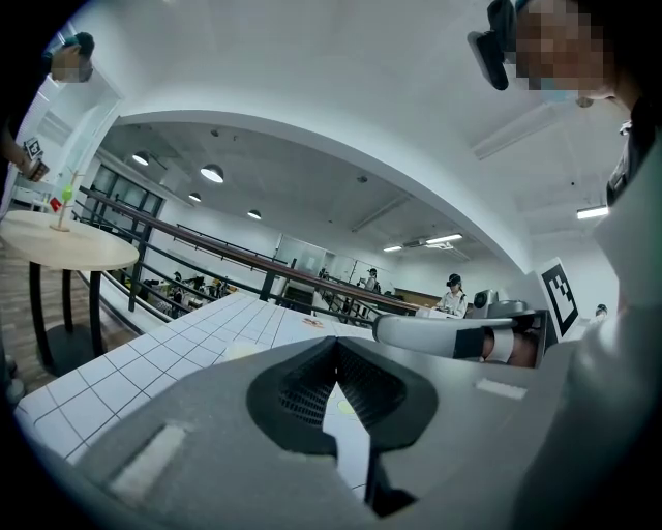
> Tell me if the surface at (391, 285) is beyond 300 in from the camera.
No
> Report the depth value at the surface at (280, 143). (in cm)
About 244.0 cm from the camera.
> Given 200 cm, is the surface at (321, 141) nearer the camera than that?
Yes
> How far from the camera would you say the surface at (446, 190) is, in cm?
125.4 cm or so.
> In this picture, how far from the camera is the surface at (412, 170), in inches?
Estimated at 45.4 in.
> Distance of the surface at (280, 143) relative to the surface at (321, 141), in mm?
It's about 2108 mm.
